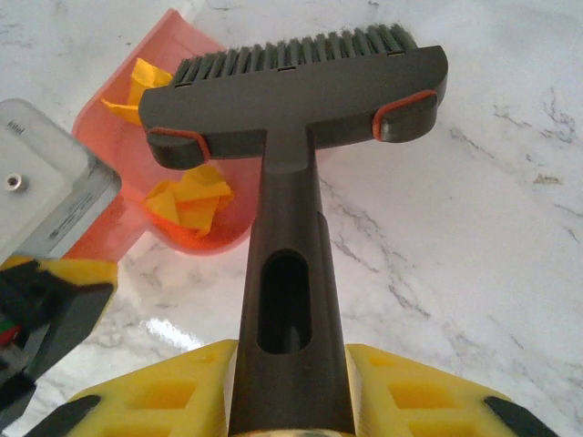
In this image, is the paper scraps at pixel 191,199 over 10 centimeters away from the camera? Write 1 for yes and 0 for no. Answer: 1
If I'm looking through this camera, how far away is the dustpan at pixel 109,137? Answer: 25.1 centimeters.
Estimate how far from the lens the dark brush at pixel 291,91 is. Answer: 15.7 centimeters.
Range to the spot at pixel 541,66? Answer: 21.5 centimeters.
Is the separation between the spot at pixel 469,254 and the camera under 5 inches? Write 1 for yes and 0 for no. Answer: 0
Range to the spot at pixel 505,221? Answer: 21.3 centimeters.
